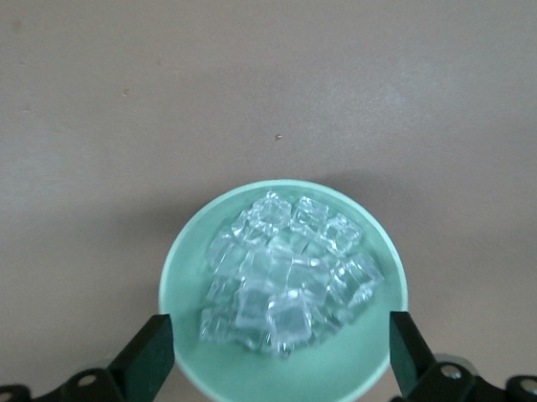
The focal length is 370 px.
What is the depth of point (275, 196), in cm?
21.5
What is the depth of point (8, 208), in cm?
24.9
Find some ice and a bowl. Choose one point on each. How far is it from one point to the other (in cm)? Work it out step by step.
Ice: at (340, 235), depth ≈ 21.4 cm
Bowl: at (324, 377), depth ≈ 21.9 cm
Difference across the image ≈ 8.6 cm
Depth difference = 21.9 − 21.4 = 0.5 cm
Total distance = √(difference across the image² + depth difference²) = √(8.6² + 0.5²) = 8.6 cm
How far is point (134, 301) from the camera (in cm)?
25.3
